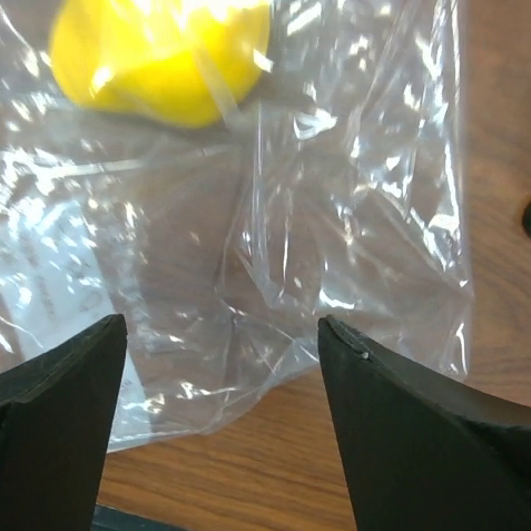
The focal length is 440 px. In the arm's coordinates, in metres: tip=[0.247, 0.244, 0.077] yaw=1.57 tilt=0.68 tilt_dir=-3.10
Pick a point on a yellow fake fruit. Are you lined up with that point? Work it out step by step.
Yellow fake fruit: at (176, 60)
Where the gripper would land if lowered straight down: (225, 280)
Error right in the image ≈ -0.015 m
Error up in the image ≈ 0.087 m
Image right, in the arm's axes = (cos(yaw), sin(yaw)) = (cos(1.57), sin(1.57)) = (0.001, 1.000)
Image up, in the arm's axes = (-sin(yaw), cos(yaw)) = (-1.000, 0.001)
Move = error right * image right + error up * image up = -0.015 * (0.001, 1.000) + 0.087 * (-1.000, 0.001) = (-0.087, -0.015) m
New position = tip + move = (0.247, 0.244) + (-0.087, -0.015) = (0.160, 0.229) m
Distance to move = sqrt((-0.087)^2 + (-0.015)^2) = 0.088 m
Lined up (within 0.02 m)? 0.088 >= 0.02, so no
